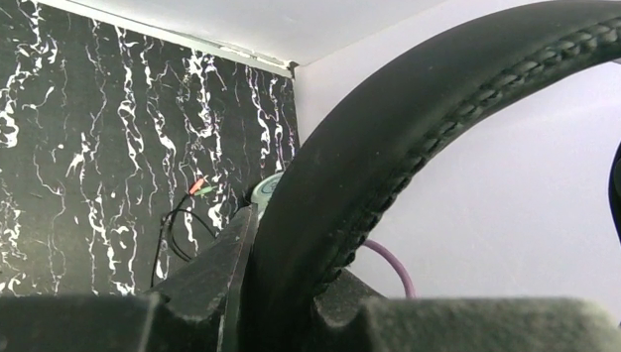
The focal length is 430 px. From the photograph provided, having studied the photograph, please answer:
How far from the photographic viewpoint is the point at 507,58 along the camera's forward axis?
0.074 meters

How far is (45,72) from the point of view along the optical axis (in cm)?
51.7

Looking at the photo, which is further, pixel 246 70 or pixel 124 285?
pixel 246 70

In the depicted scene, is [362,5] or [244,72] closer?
[362,5]

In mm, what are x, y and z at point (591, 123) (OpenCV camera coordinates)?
(388, -73, 617)

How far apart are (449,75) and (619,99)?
25.79 inches

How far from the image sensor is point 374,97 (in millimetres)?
84

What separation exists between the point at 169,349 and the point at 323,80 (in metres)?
0.903

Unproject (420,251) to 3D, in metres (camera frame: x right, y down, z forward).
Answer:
(0.187, 0.129, 0.759)

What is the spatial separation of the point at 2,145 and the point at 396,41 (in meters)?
0.658

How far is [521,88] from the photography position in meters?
0.074

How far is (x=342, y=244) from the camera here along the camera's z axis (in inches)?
2.97

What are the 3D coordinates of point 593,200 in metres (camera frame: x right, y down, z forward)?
(0.385, 0.033, 0.611)

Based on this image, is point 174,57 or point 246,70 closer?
point 174,57

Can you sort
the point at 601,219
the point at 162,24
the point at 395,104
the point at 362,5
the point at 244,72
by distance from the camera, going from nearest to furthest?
1. the point at 395,104
2. the point at 601,219
3. the point at 162,24
4. the point at 362,5
5. the point at 244,72

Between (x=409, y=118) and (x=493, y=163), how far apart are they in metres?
0.675

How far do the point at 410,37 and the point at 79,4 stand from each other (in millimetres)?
554

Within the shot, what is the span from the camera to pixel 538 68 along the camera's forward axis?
7.4 cm

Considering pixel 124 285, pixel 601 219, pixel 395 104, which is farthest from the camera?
pixel 601 219

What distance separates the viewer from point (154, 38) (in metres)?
0.660

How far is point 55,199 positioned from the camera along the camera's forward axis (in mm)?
498

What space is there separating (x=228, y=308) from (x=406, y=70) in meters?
0.054

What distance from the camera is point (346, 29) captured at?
2.686ft
